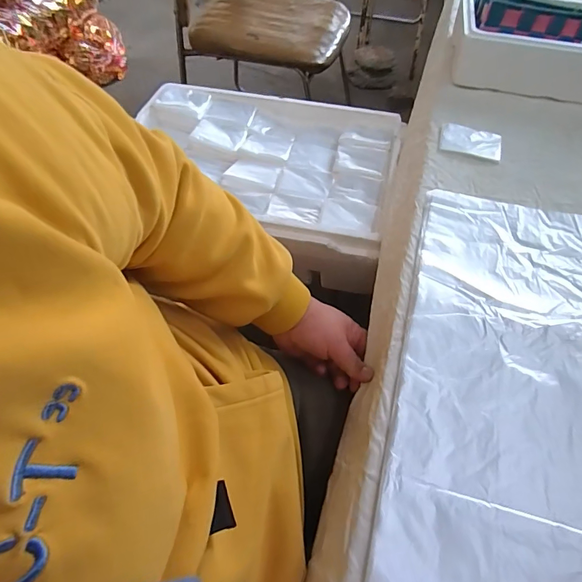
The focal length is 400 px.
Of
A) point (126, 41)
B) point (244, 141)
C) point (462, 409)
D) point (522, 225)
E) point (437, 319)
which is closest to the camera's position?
point (462, 409)

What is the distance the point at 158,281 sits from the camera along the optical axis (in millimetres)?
382

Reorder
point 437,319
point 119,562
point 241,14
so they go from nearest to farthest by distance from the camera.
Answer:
point 119,562
point 437,319
point 241,14

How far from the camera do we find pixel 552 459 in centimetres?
32.5

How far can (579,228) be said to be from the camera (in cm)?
44.2

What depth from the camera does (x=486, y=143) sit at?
0.539 meters

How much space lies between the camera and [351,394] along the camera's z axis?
1.457 ft

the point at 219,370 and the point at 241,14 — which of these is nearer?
the point at 219,370

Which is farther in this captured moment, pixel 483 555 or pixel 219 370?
pixel 219 370

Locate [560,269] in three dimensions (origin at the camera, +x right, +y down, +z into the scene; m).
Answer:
(0.305, -0.025, 0.419)

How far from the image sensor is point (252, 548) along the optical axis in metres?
0.313

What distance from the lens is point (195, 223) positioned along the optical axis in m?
0.350

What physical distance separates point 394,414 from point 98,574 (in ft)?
0.789

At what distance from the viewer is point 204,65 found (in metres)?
1.706

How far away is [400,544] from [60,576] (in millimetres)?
228

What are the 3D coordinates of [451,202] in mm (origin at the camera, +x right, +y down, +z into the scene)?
(205, -114, 480)

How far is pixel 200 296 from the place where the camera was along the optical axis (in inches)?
15.52

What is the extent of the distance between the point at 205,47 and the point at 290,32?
249 mm

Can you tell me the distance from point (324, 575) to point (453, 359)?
205 millimetres

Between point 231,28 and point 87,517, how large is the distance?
4.234 ft

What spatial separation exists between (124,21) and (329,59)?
55.78 inches

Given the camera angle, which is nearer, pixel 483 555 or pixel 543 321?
pixel 483 555

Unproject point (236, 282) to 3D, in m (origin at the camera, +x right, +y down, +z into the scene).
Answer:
(-0.049, -0.010, 0.387)
